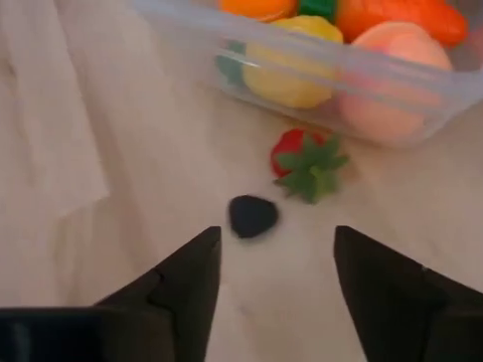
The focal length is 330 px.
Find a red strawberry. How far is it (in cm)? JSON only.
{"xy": [307, 161], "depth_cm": 17.5}
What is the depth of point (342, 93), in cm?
16.3
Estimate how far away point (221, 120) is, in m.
0.213
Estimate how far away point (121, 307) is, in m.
0.056
